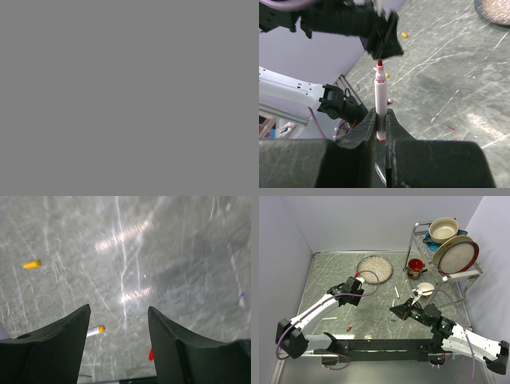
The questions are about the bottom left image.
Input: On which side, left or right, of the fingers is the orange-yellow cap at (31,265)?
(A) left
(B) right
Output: A
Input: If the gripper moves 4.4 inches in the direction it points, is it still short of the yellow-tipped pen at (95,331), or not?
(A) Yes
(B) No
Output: B
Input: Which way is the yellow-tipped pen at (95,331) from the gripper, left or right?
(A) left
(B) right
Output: A
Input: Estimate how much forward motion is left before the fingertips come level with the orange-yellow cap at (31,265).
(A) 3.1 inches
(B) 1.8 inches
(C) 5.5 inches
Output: C
